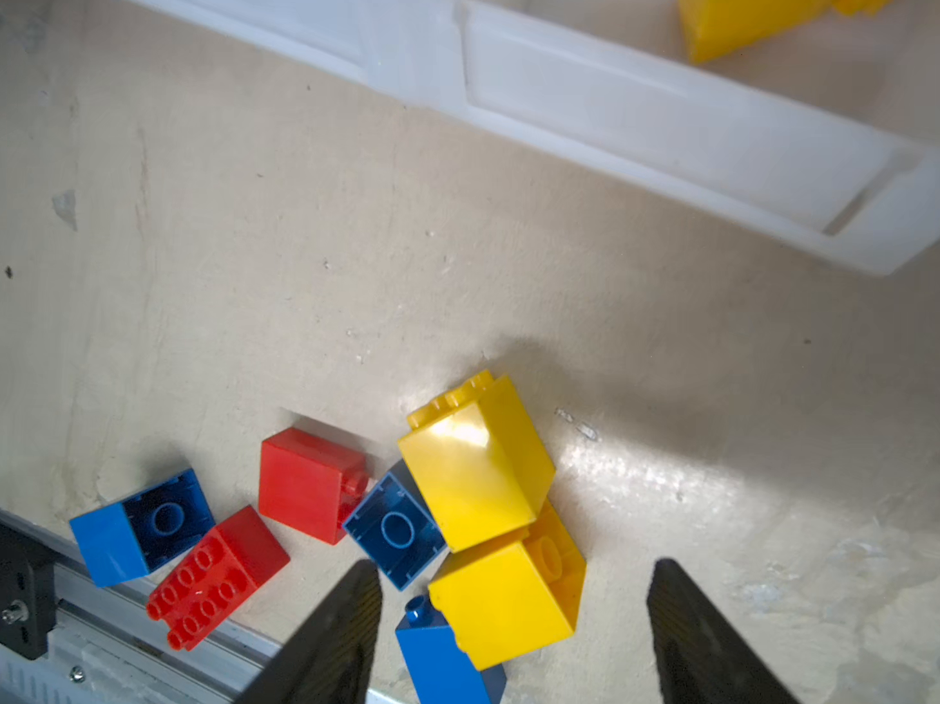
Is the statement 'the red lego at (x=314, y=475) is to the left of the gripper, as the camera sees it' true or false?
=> true
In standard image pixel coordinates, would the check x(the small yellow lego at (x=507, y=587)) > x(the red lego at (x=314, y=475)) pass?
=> yes
